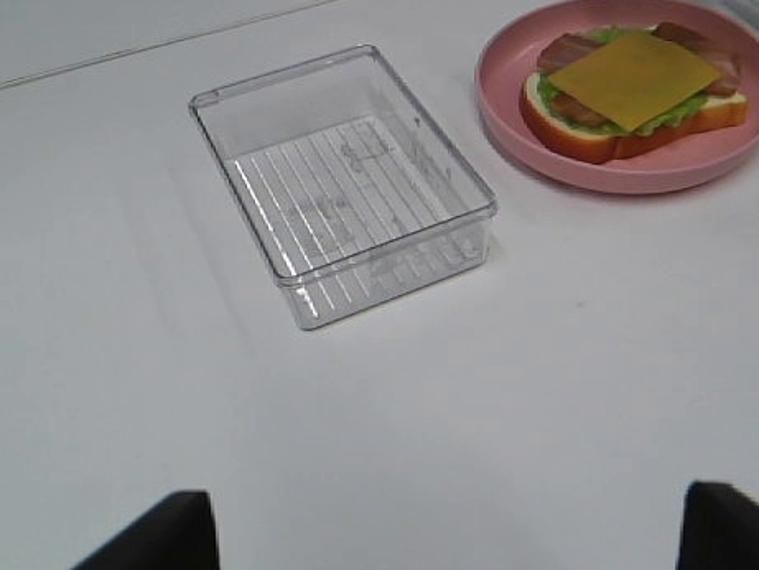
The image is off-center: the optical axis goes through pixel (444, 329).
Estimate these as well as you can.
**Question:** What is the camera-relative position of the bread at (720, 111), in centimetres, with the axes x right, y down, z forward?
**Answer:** [18.6, -14.7, 55.1]

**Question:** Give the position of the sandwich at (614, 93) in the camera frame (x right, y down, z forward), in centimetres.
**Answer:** [11.4, -15.9, 54.7]

